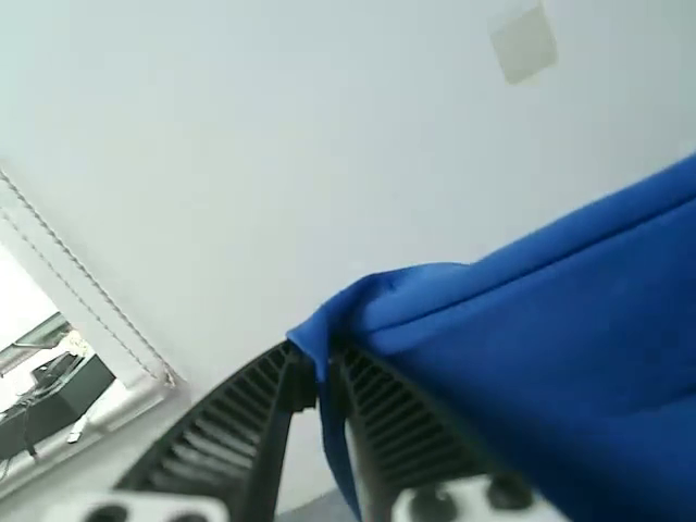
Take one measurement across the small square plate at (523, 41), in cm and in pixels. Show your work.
Real size ~ 6.2 cm
Opposite edges: (497, 55), (551, 33)
Apparent size = sqrt((551 - 497)**2 + (55 - 33)**2) = 58 px
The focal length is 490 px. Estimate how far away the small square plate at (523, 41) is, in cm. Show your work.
Depth = focal length * real size / apparent size = 490 * 6.2 / 58 = 52.4 cm
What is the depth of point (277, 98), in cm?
56.8
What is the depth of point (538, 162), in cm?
58.9
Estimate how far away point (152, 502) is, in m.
0.07
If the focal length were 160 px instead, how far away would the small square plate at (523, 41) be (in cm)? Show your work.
Depth = focal length * real size / apparent size = 160 * 6.2 / 58 = 17.1 cm
